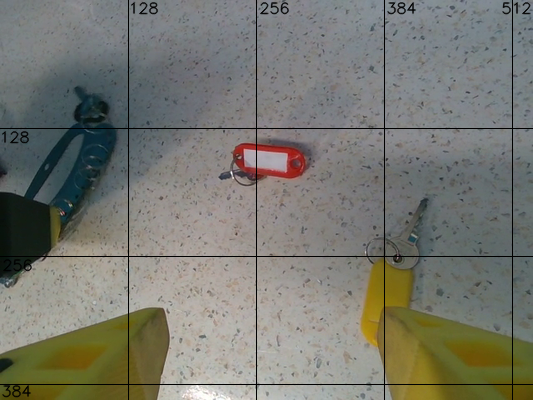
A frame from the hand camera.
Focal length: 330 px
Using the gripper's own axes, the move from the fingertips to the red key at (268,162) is 0 centimetres left, 0 centimetres up and 14 centimetres forward.
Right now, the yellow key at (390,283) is 11 centimetres from the gripper tips.
